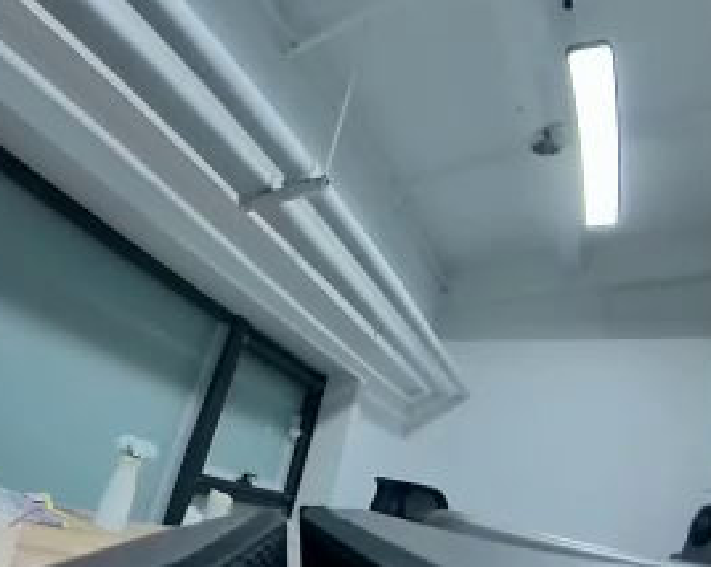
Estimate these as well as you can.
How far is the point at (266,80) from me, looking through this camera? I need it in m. ~1.75m.
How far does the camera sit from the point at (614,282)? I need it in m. ~3.13m.
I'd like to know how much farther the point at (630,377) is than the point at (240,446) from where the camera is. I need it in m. ~0.74m.
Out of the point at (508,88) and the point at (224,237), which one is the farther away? The point at (508,88).
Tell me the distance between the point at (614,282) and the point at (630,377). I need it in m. ~0.81m.
